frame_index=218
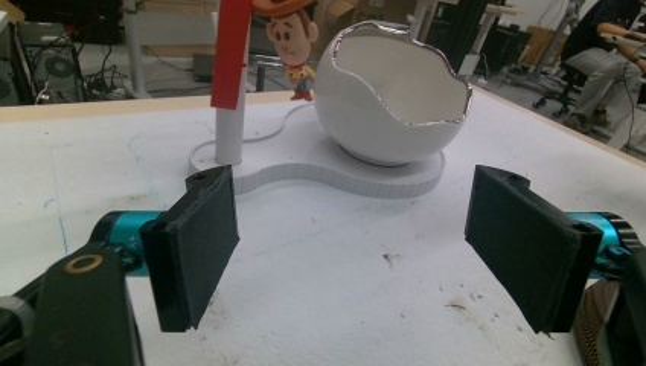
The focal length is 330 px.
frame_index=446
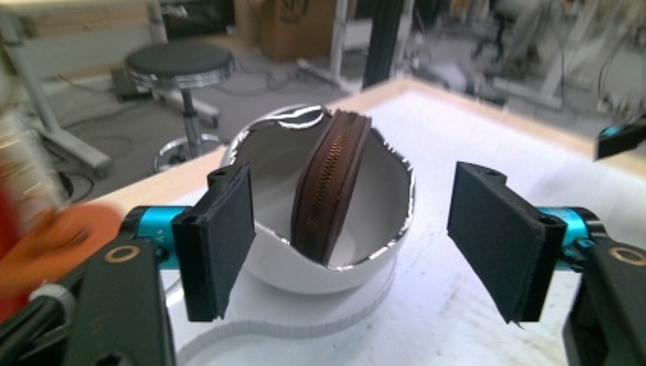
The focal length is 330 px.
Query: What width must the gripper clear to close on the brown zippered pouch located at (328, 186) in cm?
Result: Approx. 3.0 cm.
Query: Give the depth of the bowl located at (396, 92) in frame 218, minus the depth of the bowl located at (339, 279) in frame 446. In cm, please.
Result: 13.8 cm.
